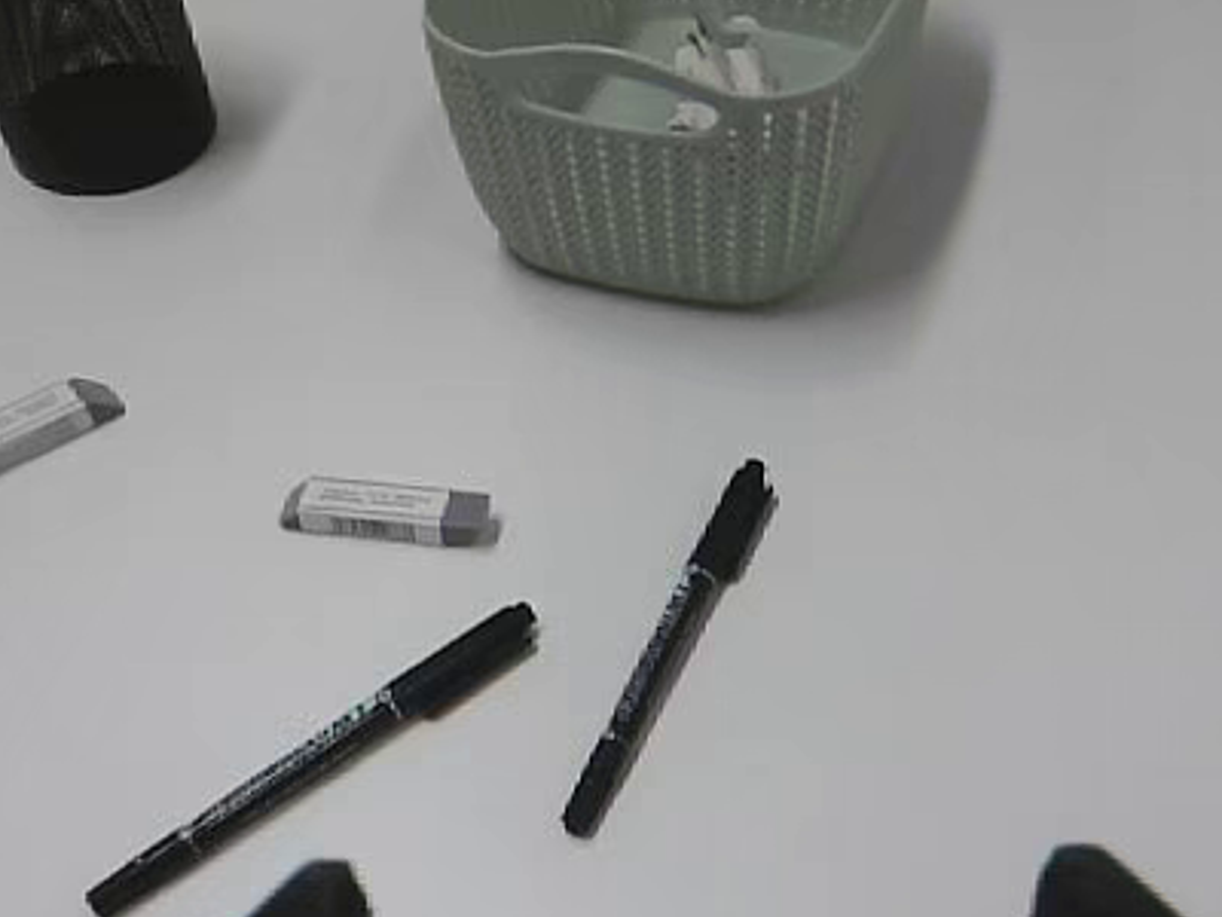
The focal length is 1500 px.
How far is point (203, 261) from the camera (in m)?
0.537
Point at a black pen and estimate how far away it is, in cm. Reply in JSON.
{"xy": [725, 545], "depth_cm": 44.1}
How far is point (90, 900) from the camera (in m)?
0.374
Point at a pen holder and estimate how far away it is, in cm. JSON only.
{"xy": [87, 65], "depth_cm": 53.5}
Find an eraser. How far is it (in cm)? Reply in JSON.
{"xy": [74, 408], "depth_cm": 47.8}
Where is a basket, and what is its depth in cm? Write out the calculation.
Pixel: (771, 197)
Endpoints: (456, 143), (890, 143)
Apparent size = 890 − 456 = 434 px
Real size ≈ 14.4 cm
Distance from the camera = focal length × real size ÷ apparent size = 1500 × 14.4 ÷ 434 = 49.8 cm
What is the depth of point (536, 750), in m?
0.408
